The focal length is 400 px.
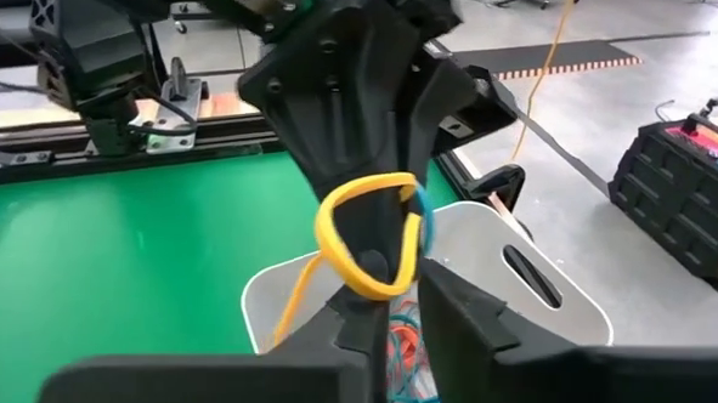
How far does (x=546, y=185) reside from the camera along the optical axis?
1.85 m

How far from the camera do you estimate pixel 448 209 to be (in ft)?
1.03

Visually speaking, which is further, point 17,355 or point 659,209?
point 659,209

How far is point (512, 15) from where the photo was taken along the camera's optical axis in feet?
12.70

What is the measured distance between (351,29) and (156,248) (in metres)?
0.33

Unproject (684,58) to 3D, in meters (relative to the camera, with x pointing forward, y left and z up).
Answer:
(3.170, -2.710, 1.189)

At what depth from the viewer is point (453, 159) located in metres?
0.46

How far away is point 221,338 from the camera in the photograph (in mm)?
301

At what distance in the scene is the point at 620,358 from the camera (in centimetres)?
3.5

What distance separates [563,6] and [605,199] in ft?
10.92

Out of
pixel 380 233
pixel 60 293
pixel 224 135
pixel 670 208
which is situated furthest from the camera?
pixel 670 208

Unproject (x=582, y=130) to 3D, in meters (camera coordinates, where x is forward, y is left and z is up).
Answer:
(2.249, -1.308, 0.416)

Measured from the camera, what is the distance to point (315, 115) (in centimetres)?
13.7

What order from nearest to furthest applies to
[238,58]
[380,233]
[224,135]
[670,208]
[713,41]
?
[380,233], [224,135], [670,208], [238,58], [713,41]

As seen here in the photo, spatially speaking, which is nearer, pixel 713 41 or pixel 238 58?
pixel 238 58

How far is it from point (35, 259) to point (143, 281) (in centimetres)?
10.7

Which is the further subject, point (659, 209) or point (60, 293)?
point (659, 209)

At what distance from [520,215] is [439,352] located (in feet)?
5.71

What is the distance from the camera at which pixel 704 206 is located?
1.37 m

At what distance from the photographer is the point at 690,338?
1.25 metres

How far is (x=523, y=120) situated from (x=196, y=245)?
230.2 centimetres

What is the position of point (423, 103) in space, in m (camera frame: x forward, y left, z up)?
(0.143, -0.024, 0.036)
